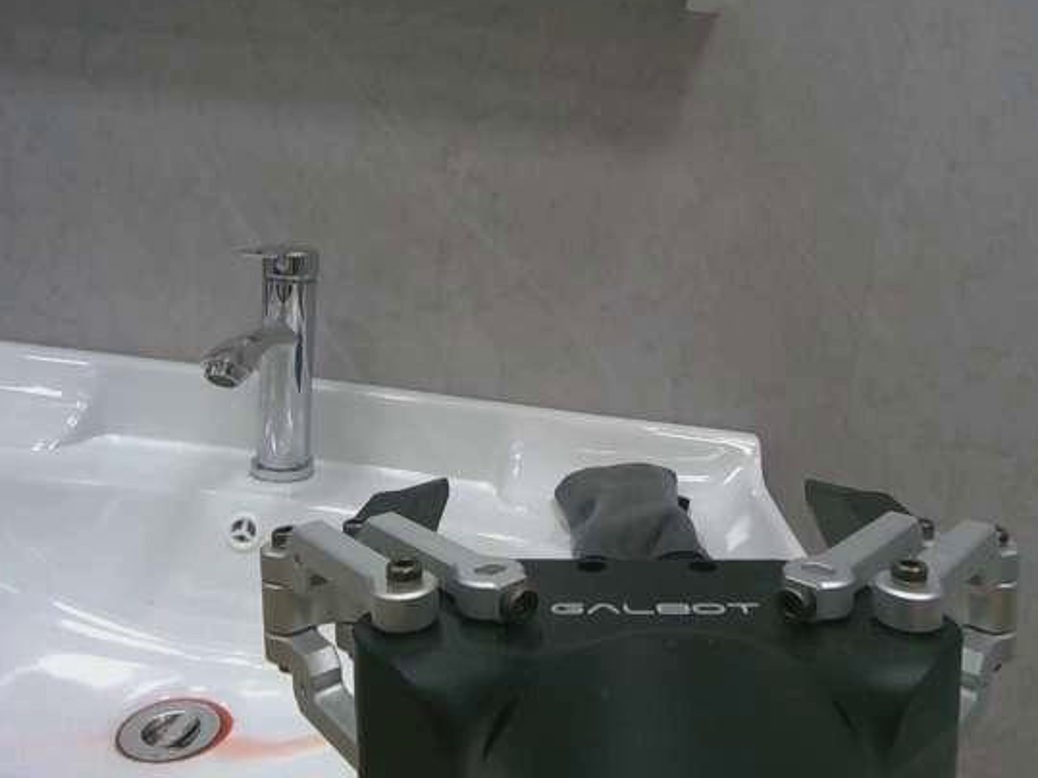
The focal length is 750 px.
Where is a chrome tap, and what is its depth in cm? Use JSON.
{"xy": [280, 359], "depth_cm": 58.3}
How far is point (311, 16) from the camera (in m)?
0.635
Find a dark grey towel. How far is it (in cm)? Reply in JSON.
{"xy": [624, 515], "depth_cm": 50.7}
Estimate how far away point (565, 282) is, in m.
0.659
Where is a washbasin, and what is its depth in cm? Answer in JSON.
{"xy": [101, 492], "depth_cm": 56.1}
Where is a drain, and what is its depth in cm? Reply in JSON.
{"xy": [170, 730], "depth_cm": 48.2}
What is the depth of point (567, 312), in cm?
66.2
